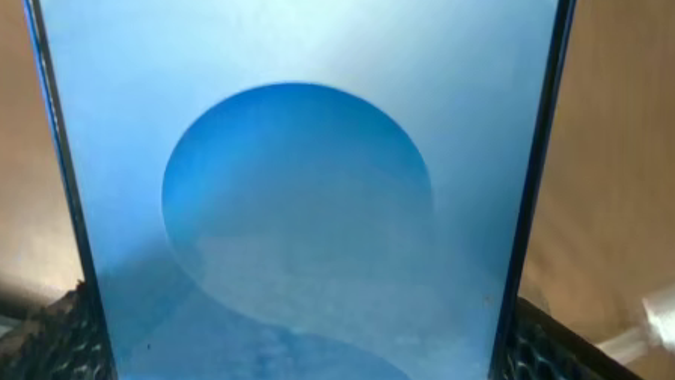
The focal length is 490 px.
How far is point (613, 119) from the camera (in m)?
0.32
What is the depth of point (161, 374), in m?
0.09
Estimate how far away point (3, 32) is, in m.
0.23
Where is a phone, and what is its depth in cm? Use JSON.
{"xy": [299, 26], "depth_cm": 6.8}
